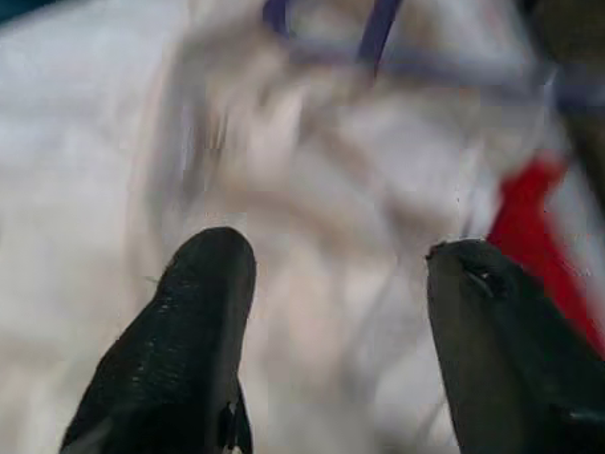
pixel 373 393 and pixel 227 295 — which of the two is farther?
pixel 373 393

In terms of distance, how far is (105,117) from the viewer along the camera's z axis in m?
0.206

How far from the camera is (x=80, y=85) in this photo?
216 millimetres

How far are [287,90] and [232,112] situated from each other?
22mm

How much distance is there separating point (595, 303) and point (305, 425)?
112 millimetres

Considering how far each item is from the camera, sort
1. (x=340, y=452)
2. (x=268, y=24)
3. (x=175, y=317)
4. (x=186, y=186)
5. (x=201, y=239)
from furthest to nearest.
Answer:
1. (x=268, y=24)
2. (x=186, y=186)
3. (x=340, y=452)
4. (x=201, y=239)
5. (x=175, y=317)

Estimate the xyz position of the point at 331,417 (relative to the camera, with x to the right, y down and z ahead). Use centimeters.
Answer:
(0.7, 4.9, 14.1)

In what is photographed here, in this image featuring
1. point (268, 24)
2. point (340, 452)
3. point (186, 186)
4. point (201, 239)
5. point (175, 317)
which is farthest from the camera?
point (268, 24)

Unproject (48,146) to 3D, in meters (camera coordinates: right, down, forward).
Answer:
(-0.091, -0.028, 0.189)

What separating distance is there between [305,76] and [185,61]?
0.048 meters

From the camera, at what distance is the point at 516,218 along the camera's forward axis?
0.638 feet

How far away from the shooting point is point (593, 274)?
18.9 centimetres

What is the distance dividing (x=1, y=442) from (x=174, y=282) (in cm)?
8.8

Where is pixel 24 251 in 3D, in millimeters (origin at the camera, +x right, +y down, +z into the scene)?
(-83, 7, 159)

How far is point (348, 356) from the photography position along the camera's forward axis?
0.153 metres

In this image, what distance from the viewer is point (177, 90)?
0.197 m

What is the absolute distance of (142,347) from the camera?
0.067 m

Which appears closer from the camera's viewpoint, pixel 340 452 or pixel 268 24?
pixel 340 452

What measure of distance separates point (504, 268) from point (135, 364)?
5.5 cm

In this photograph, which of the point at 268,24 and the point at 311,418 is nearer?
the point at 311,418

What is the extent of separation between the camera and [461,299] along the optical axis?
0.083m

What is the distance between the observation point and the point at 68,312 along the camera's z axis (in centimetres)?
14.6

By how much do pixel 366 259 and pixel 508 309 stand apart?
3.67 inches
